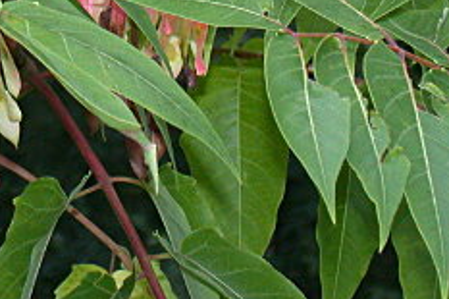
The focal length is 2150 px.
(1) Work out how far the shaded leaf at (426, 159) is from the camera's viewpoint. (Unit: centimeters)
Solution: 78.9 centimeters
